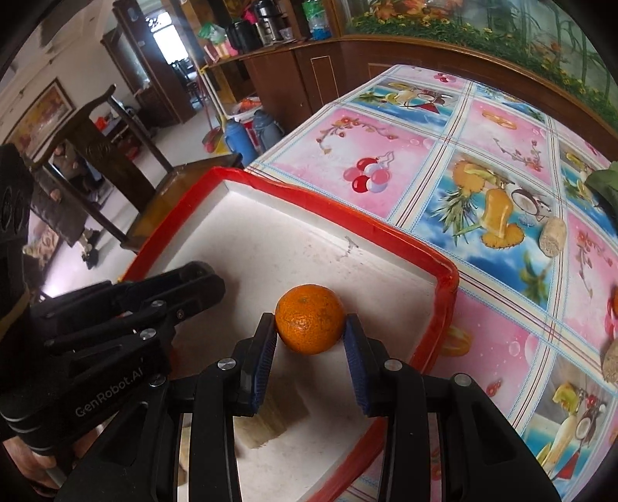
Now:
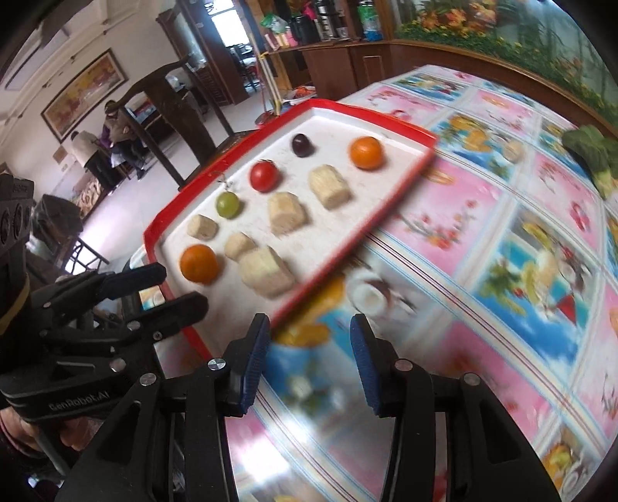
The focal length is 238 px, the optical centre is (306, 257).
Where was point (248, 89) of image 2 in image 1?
[195, 105]
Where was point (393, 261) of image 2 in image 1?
out of view
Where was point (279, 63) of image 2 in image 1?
[221, 76]
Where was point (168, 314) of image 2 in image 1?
on the gripper
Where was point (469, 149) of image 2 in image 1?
[493, 243]
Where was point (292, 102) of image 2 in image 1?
[237, 118]
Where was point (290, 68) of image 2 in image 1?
[233, 79]
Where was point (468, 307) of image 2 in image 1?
out of view
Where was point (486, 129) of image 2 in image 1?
[504, 182]
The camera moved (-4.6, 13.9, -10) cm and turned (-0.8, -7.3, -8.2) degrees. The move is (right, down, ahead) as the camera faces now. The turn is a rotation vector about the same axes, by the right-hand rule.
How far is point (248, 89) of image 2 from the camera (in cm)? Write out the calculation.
Same point in image 1: (195, 105)
Lens distortion: too large to triangulate
Depth by eye ~ 304.2 cm
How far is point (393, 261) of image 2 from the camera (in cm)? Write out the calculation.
Same point in image 1: out of view, so can't triangulate
Depth by eye ~ 17.3 cm
